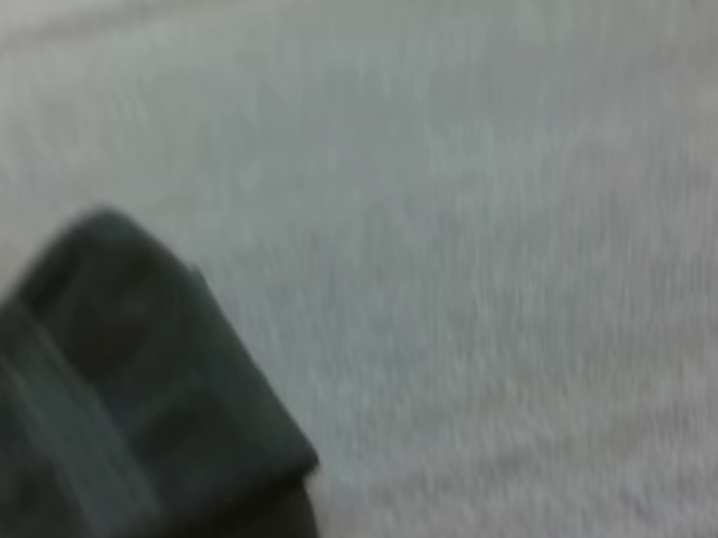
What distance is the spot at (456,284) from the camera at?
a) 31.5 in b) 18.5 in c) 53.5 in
b)

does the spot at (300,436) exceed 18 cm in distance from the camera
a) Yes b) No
a)

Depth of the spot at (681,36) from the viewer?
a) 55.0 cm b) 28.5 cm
a)

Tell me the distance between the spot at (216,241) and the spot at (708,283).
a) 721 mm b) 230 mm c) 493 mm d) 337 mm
b)

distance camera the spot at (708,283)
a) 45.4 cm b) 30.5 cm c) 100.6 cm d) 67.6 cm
a)

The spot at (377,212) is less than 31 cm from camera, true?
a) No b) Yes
a)

